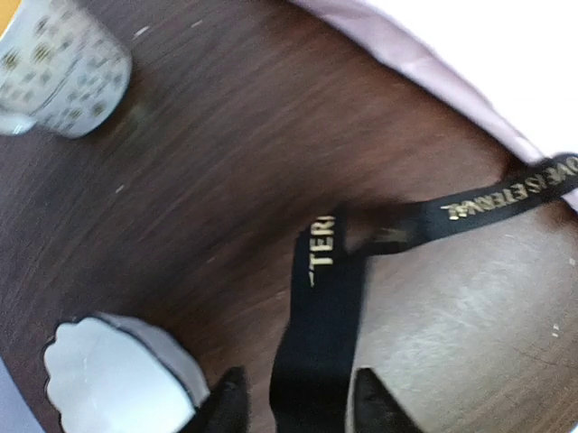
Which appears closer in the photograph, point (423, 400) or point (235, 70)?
point (423, 400)

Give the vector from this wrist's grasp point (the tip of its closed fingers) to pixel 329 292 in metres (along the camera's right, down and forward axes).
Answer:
(0.018, -0.014, 0.081)

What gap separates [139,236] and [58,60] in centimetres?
13.3

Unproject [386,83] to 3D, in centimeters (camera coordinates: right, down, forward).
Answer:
(6.0, -9.6, 18.4)

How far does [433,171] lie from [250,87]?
13.4cm

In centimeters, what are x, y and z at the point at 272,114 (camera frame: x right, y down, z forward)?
(-1.6, -7.3, 19.1)

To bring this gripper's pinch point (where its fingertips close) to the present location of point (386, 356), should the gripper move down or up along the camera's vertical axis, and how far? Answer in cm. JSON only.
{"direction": "down", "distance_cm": 3.1}

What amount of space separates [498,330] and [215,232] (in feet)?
0.67

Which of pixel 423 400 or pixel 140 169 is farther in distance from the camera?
pixel 140 169

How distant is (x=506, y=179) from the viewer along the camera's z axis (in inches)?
6.80

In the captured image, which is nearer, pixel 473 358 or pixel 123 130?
pixel 473 358

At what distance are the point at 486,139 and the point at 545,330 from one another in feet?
0.48

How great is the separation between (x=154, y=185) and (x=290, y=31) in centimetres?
14.9

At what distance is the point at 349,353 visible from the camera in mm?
173

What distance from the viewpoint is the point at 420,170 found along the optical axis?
180mm

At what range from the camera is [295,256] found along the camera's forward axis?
0.607 ft

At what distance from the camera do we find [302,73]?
0.624 ft

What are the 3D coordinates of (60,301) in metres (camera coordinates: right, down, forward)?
(-0.204, 0.066, 0.203)

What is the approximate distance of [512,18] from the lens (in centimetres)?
12.7

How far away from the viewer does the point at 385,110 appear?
183 mm

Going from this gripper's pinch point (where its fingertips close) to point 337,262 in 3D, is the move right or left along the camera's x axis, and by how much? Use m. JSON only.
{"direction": "right", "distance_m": 0.023}

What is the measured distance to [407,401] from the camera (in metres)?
0.17

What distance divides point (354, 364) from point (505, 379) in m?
0.12

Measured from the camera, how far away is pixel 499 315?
17.0cm

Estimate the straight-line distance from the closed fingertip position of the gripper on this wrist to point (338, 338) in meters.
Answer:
0.08
